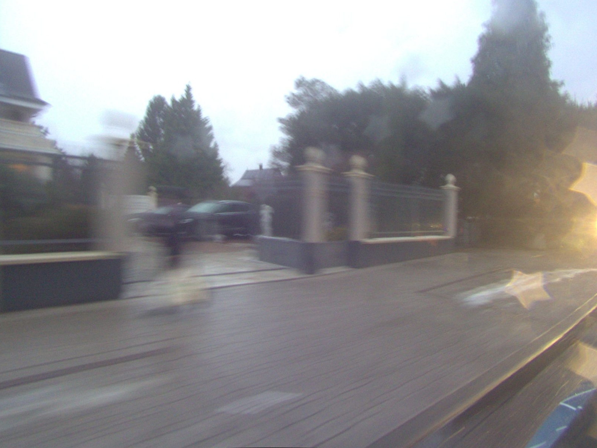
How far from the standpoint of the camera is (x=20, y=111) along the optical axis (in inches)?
173

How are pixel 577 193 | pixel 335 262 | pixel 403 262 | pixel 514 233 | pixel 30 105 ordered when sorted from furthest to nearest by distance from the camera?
pixel 577 193 > pixel 514 233 > pixel 403 262 > pixel 335 262 > pixel 30 105

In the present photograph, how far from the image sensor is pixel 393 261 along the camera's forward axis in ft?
34.5

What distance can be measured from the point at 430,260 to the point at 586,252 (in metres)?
8.76

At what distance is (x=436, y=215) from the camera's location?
13.6 metres

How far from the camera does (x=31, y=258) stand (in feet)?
15.3

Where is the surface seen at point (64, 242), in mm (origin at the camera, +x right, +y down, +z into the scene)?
(-3385, 265, 5149)

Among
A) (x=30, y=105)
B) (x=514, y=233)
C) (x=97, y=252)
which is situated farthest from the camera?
(x=514, y=233)

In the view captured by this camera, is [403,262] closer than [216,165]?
Yes

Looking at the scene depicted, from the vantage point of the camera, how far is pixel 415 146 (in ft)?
55.7

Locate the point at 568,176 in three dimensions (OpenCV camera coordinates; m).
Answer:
(10.71, -1.84, 15.47)

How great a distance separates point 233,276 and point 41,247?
348cm

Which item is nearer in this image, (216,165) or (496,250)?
(496,250)

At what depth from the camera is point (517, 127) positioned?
1513 centimetres

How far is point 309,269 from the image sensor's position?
8.37 metres

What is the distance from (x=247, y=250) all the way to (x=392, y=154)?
5609 mm

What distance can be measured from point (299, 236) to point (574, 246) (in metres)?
14.8

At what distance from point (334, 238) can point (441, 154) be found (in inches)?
300

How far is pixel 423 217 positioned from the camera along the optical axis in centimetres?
1381

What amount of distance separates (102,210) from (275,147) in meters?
16.0

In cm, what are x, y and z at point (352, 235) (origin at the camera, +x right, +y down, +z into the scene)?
(134, 28, 946)

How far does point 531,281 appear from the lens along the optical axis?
8587 mm

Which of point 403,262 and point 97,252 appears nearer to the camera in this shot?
point 97,252
